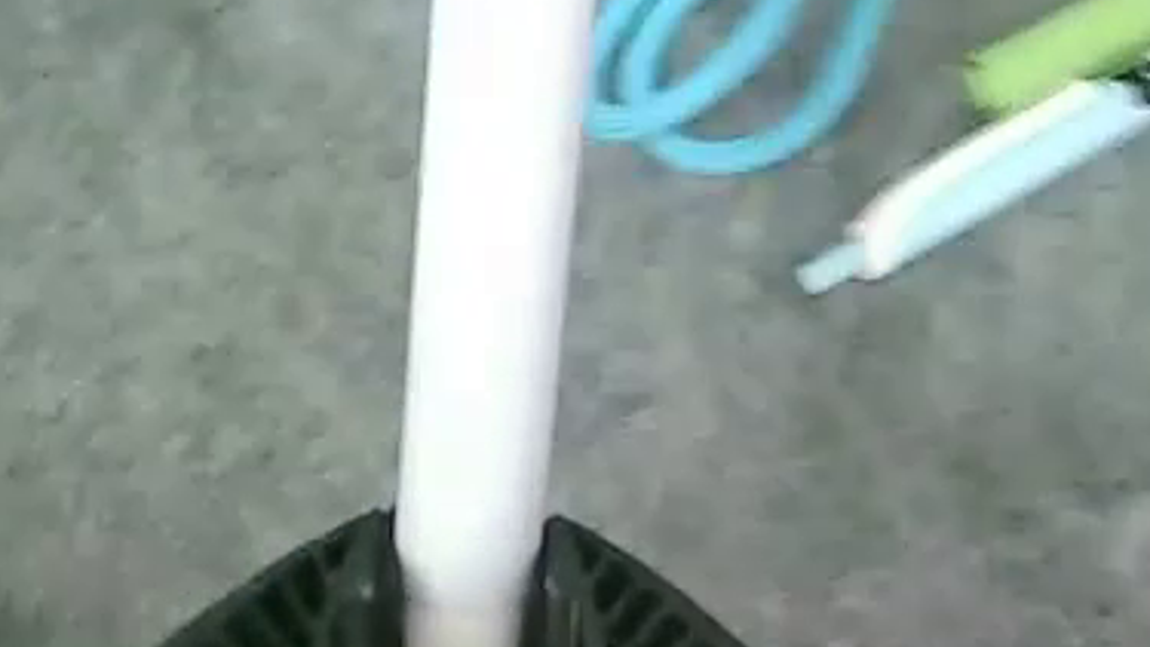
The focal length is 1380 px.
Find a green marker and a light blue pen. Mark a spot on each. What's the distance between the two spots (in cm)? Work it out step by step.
Green marker: pixel (1102, 35), depth ≈ 23.9 cm
Light blue pen: pixel (1007, 160), depth ≈ 24.0 cm
Gap in the image plane ≈ 2.7 cm
Depth gap = 24.0 - 23.9 = 0.1 cm
Distance = sqrt(gap in the image plane^2 + depth gap^2) = sqrt(2.7^2 + 0.1^2) = 2.7 cm
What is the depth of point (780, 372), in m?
0.247
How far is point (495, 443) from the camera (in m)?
0.121
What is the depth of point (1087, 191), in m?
0.248
